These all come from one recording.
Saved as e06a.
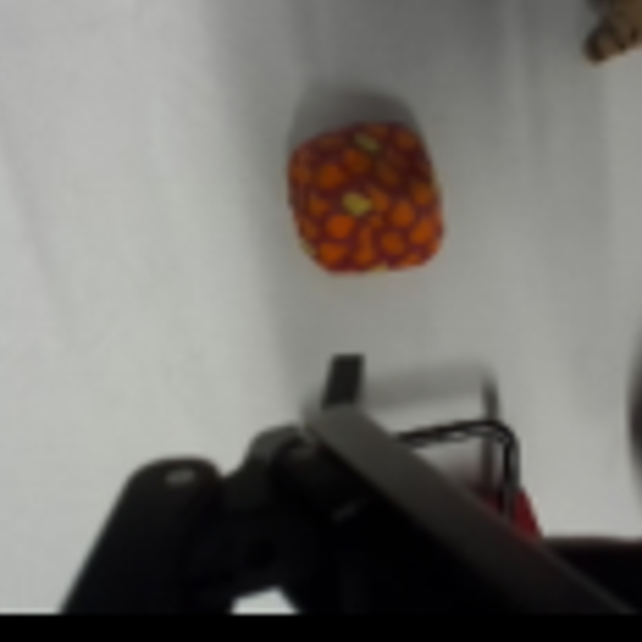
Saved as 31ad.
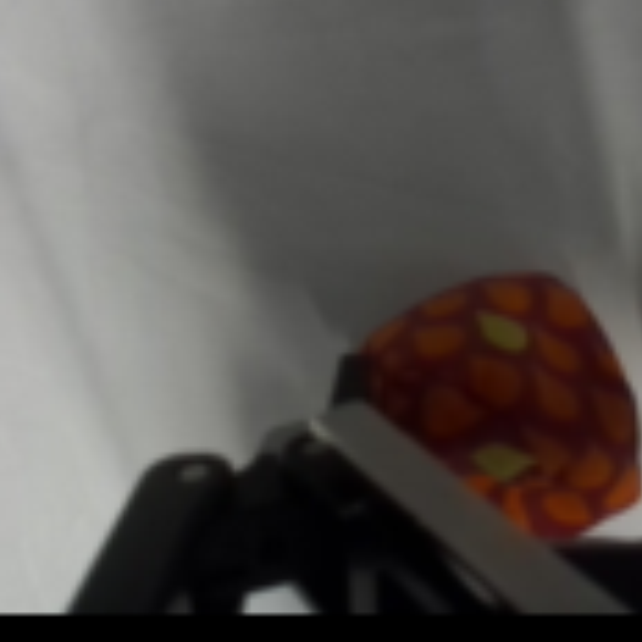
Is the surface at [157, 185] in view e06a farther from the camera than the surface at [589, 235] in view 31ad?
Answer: yes
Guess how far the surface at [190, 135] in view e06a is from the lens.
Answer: roughly 30.4 cm
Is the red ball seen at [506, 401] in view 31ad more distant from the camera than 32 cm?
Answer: no
